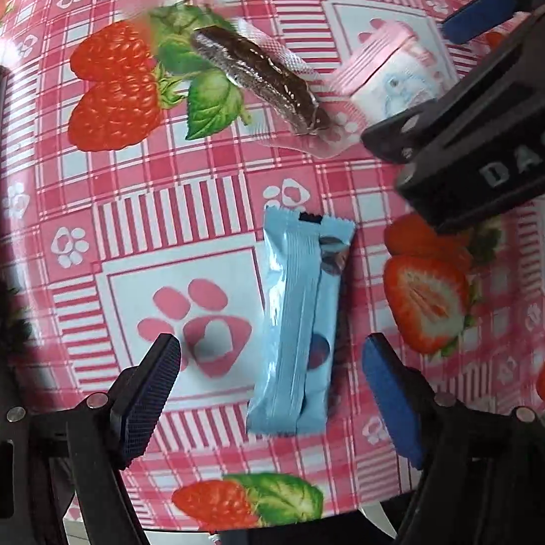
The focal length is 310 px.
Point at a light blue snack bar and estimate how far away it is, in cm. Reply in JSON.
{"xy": [302, 318], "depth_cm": 11.4}
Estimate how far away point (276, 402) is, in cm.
11.7
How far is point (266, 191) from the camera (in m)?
0.122
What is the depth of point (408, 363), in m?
0.136
